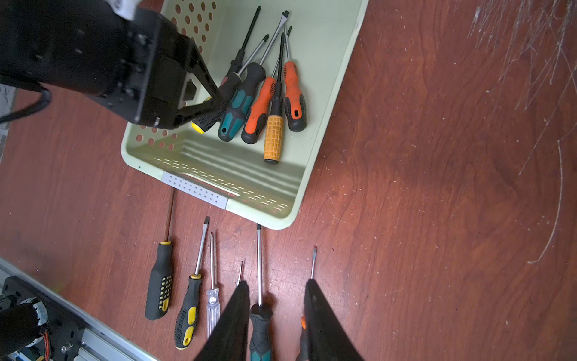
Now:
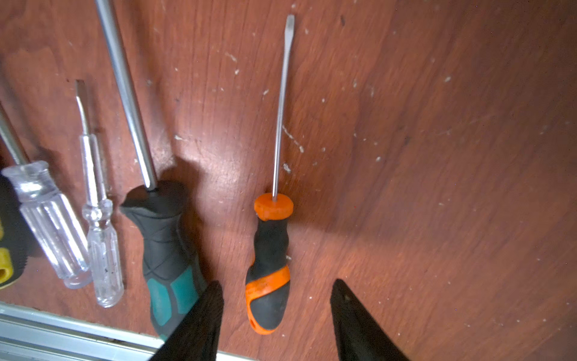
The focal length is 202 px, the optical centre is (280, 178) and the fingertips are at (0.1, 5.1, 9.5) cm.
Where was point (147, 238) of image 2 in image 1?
[256, 329]
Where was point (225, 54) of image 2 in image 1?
[292, 256]
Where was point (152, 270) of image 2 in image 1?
[256, 347]
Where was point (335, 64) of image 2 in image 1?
[332, 263]
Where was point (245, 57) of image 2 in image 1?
[299, 258]
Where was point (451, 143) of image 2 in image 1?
[388, 300]
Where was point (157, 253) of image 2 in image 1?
[259, 338]
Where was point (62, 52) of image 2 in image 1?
[238, 251]
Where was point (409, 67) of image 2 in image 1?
[360, 267]
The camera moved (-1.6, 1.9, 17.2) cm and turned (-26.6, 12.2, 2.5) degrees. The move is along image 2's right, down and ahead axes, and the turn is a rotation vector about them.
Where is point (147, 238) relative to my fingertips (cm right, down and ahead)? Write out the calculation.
Same point in image 1: (256, 329)
Lens distortion: small
With the camera's turn undone = (256, 329) rotated by (26.6, -12.2, -2.5) degrees = (223, 219)
Shift in x = 223 - 147 = 76 px
Pixels from centre = 223 - 280 = -57 px
Depth = (focal length * move right - pixels from centre * move ahead) / shift = (202 * (-1.6) - (-57) * 17.2) / 76 = (-323.2 - (-980.4)) / 76 = 657.2 / 76 = 8.6 cm
Right of the camera: about -5.7 cm
Down from the camera: about 2.4 cm
Offset = (right, down, depth) - fingertips = (-5.7, 2.4, 8.6) - (0.1, 5.1, 9.5) = (-5.8, -2.7, -0.9) cm
Between the fingers? no
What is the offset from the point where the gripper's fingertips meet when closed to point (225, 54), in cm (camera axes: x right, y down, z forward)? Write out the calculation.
Same point in image 1: (292, 256)
Lens distortion: small, but non-square pixels can throw off triangulation
Estimated depth: about 8.6 cm
Right of the camera: about -2.3 cm
Down from the camera: about -4.9 cm
Offset = (right, down, depth) - fingertips = (-2.3, -4.9, 8.6) - (0.1, 5.1, 9.5) = (-2.4, -10.0, -0.9) cm
Between the fingers? no
